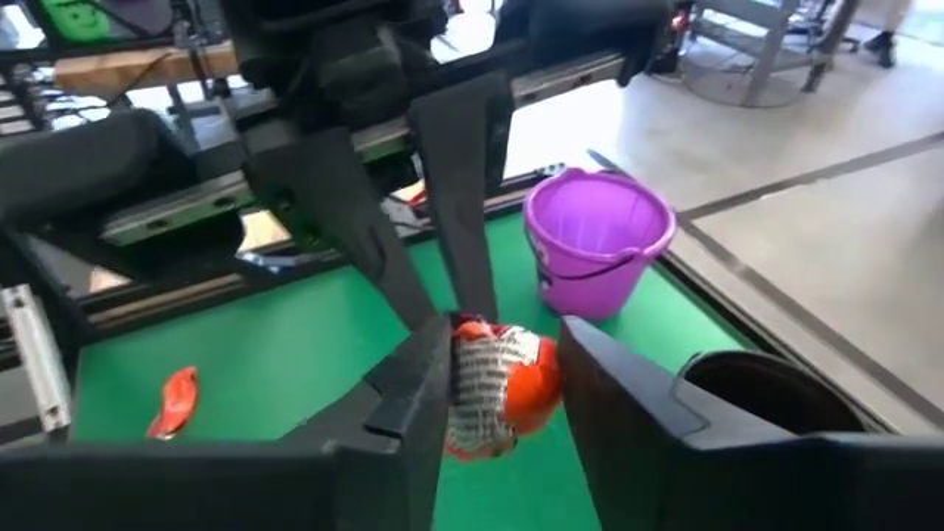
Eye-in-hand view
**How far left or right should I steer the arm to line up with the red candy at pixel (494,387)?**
Maybe 0.6 centimeters left.

